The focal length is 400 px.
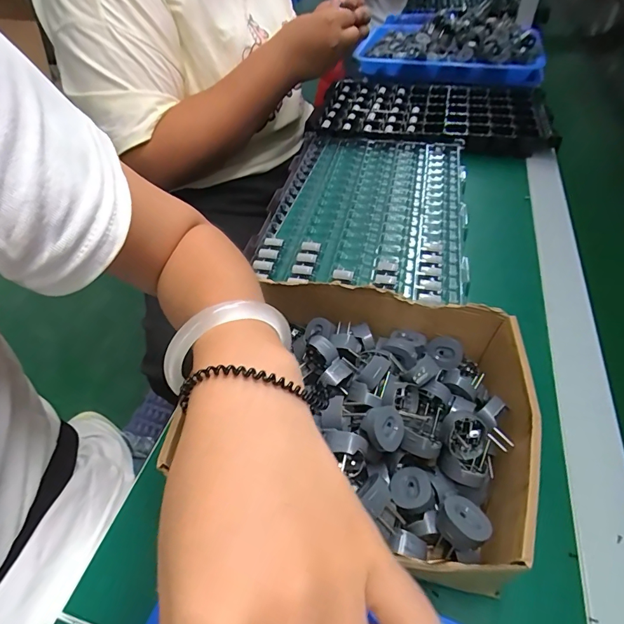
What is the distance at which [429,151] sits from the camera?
1.867 ft

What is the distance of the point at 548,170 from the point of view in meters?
0.558

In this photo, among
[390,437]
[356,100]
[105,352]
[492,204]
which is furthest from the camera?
[105,352]

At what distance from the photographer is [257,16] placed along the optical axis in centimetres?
63.9

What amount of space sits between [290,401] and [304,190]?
413 millimetres

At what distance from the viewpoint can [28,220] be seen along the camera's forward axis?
0.524 feet

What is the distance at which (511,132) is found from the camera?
553 mm

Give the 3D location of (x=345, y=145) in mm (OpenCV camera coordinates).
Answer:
(50, -245, 594)

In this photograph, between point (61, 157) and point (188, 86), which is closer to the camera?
point (61, 157)

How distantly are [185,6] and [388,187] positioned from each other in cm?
37.7

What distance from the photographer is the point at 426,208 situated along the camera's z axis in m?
0.484

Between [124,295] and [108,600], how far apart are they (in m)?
1.286

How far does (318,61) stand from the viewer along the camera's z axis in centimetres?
61.4

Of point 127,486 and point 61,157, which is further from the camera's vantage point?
point 127,486

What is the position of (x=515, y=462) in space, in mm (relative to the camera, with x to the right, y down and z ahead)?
(125, 93, 249)

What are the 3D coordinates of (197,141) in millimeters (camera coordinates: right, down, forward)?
(-193, -288, 681)

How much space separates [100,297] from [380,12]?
4.186 ft

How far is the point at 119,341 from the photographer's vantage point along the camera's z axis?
1.387 metres

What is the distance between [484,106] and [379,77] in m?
0.198

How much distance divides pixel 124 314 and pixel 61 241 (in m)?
1.336

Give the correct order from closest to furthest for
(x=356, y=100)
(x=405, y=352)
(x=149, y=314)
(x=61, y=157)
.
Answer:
(x=61, y=157) → (x=405, y=352) → (x=149, y=314) → (x=356, y=100)

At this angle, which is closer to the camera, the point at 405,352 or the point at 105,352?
the point at 405,352

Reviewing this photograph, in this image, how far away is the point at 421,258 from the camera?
16.32 inches
